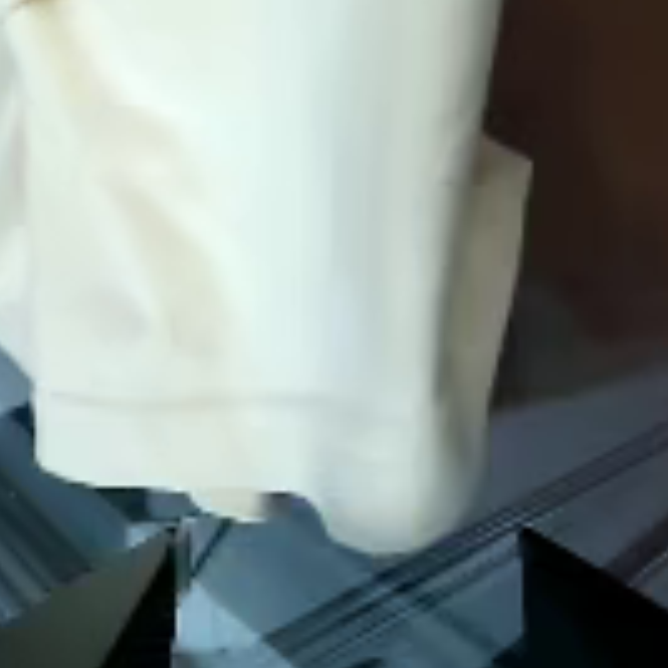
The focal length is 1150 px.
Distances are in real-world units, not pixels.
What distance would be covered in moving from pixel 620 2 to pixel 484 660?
16.0cm

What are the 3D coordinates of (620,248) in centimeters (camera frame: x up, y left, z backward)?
(1.4, -4.9, -19.8)

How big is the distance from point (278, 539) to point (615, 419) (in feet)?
0.503

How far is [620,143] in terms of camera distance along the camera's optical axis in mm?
190

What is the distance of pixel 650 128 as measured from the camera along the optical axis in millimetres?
185

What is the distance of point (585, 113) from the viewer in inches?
7.66

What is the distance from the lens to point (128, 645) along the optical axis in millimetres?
150

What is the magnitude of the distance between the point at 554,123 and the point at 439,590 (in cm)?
12.9

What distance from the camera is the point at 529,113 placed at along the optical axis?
8.07 inches

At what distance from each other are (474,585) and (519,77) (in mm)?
123

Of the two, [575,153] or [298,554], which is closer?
[575,153]

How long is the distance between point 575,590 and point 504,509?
0.244 ft

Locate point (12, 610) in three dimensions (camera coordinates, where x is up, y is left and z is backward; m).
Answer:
(-0.129, 0.150, -0.532)

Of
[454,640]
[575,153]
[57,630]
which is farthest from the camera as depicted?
[454,640]

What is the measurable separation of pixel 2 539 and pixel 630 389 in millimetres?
412

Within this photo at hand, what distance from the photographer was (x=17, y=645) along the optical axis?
14.1 centimetres

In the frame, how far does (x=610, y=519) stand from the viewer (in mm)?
224

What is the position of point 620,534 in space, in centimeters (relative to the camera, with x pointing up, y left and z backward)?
(-3.9, -5.6, -22.2)

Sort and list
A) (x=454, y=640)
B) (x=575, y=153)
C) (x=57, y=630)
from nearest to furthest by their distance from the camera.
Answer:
(x=57, y=630)
(x=575, y=153)
(x=454, y=640)

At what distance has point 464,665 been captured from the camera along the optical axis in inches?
11.13

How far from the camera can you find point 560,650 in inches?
6.69

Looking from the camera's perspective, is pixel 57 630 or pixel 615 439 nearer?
pixel 57 630
